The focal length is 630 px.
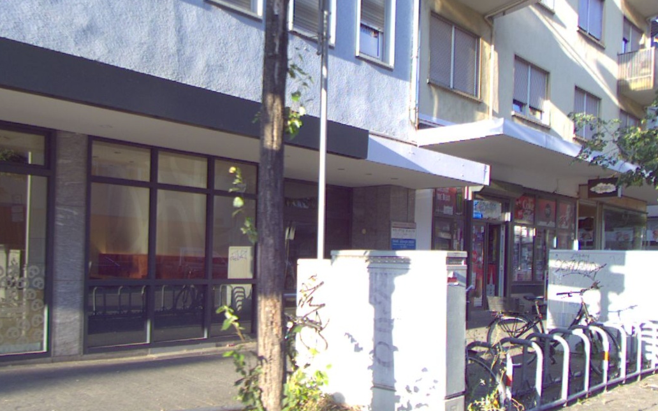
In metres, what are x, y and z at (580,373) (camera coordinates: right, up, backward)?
(3.06, -2.01, -8.28)

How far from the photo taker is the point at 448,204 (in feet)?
47.8

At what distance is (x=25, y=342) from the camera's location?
699cm

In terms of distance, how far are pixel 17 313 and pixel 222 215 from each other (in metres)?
4.29

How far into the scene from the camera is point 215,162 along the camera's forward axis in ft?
35.7

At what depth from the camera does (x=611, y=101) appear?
873 inches

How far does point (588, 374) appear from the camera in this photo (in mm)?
8430

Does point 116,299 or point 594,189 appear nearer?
point 116,299

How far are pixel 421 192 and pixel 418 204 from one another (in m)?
0.29

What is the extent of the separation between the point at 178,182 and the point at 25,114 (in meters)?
2.51

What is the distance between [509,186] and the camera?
1592 cm

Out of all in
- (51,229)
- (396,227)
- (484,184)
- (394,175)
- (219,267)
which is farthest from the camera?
(484,184)

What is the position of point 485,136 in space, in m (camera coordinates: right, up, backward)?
(3.02, 1.29, -13.28)

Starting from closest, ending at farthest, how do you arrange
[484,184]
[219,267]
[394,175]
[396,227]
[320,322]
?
[320,322], [219,267], [394,175], [396,227], [484,184]

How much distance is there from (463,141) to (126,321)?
27.3ft

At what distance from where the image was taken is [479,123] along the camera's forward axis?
41.9 feet

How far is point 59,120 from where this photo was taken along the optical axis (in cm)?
705

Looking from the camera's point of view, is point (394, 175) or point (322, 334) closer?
point (322, 334)

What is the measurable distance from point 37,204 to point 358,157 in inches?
186

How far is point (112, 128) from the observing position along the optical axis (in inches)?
295

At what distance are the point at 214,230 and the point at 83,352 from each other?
371cm

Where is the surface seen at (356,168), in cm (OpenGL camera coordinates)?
(44, 60, -1116)

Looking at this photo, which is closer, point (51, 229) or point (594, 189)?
point (51, 229)
